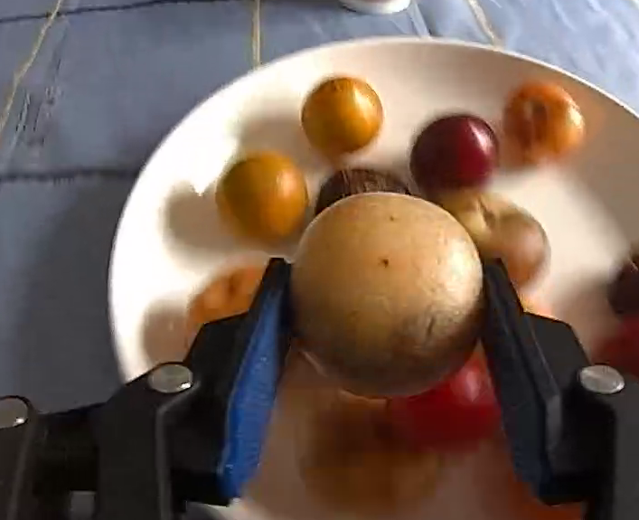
(1) Tell me if point (x=152, y=406) is nearer to the camera than 4 centimetres.
Solution: no
(2) Tell me the depth offset from point (x=229, y=303) to point (x=552, y=111).
Solution: 6.1 centimetres
(3) Compare point (x=150, y=141) with point (x=58, y=385): which one is closer to the camera?
Solution: point (x=58, y=385)
(4) So which is further, point (x=136, y=312) or point (x=271, y=149)?
Solution: point (x=271, y=149)
(5) What's the straight distance from point (x=136, y=312) over to point (x=552, y=111)?
Solution: 20.1 centimetres
